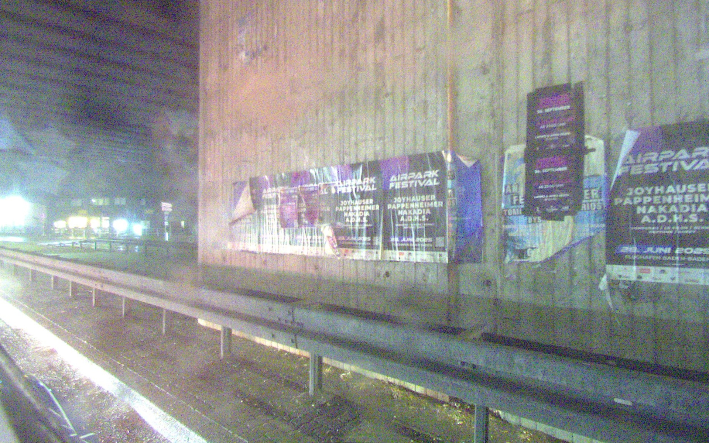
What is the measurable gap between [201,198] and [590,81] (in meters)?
4.45

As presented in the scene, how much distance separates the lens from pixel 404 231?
2990 mm

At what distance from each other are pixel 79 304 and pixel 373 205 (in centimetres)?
620

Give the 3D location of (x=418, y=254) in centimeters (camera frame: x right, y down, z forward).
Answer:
(55, 26, 289)

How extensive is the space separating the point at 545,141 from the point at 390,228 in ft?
4.19

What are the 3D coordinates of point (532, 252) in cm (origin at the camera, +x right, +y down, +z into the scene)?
(118, 20, 236)

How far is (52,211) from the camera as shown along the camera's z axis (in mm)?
60219

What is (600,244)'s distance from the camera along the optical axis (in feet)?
7.12

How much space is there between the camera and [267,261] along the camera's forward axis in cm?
406

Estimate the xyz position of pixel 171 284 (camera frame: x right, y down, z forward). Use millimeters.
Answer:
(-4249, 1494, 8843)

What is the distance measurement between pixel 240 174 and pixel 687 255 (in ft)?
13.3

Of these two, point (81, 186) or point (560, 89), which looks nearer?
point (560, 89)

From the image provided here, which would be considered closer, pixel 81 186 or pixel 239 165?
pixel 239 165

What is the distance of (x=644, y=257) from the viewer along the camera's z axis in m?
2.01

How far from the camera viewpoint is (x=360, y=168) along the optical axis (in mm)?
3287

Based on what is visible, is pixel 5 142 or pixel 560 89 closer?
pixel 560 89

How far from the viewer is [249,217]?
429 centimetres

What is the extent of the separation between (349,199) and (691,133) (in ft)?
7.51

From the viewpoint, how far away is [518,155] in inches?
97.3

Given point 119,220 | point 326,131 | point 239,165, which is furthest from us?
point 119,220

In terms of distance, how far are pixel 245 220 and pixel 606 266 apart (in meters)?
3.51

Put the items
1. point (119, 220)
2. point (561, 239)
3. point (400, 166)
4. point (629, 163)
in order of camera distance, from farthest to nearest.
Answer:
point (119, 220)
point (400, 166)
point (561, 239)
point (629, 163)

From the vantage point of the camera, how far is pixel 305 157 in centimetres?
374
